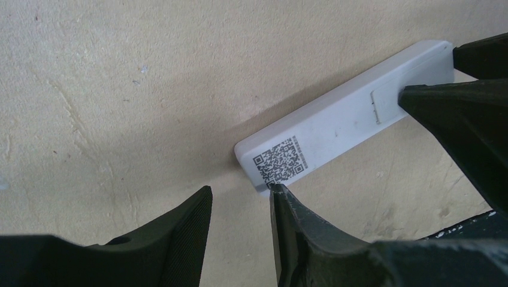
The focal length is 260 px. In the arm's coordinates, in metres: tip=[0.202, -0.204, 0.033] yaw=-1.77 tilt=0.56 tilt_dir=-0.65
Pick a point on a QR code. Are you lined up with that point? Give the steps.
QR code: at (281, 162)
Going straight down, the gripper lands at: (235, 169)
Offset right in the image ≈ 0.023 m
Offset up in the image ≈ 0.012 m
Image right, in the arm's axes = (cos(yaw), sin(yaw)) = (cos(-1.77), sin(-1.77)) = (-0.198, -0.980)
Image up, in the arm's axes = (-sin(yaw), cos(yaw)) = (0.980, -0.198)
Move = offset right × image right + offset up × image up = 0.023 × (-0.198, -0.980) + 0.012 × (0.980, -0.198) = (0.007, -0.025) m
Goal = tip + move = (0.202, -0.204) + (0.007, -0.025) = (0.209, -0.229) m
Length of the move = √(0.007² + (-0.025)²) = 0.026 m
Lined up (within 0.02 m)? 0.026 ≥ 0.02, so no
